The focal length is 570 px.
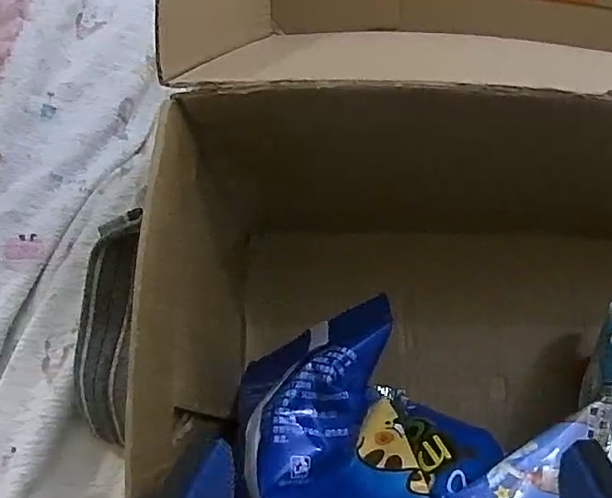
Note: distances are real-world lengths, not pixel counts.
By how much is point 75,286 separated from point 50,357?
4.0 centimetres

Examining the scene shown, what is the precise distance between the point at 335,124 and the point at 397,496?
108 millimetres

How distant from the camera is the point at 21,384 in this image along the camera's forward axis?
10.07 inches

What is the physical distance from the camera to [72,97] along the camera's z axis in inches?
12.76

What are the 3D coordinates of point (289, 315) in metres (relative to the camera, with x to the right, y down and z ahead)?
(-0.007, 0.027, 0.232)

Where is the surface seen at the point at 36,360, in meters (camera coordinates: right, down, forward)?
(-0.139, 0.052, 0.261)

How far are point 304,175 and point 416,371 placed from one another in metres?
0.090

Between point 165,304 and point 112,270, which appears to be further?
point 112,270

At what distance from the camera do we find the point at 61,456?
0.780ft

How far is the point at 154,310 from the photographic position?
5.46 inches

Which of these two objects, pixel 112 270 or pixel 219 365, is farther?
pixel 112 270

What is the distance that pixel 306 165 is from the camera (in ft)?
0.603

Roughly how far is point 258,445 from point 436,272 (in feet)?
0.369

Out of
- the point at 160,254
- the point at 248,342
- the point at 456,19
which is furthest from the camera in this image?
the point at 456,19

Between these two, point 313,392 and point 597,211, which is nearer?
point 313,392

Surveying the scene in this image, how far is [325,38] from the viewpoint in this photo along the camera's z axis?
0.859 ft

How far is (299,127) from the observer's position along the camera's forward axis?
0.163 metres

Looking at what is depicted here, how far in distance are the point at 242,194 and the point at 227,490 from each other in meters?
0.117

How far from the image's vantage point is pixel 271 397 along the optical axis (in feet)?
0.537

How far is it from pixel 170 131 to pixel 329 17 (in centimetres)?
18.6

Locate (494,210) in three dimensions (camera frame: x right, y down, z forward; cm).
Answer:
(7.2, -1.6, 21.0)

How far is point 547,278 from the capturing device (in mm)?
223

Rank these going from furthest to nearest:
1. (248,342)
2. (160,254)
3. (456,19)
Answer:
(456,19)
(248,342)
(160,254)
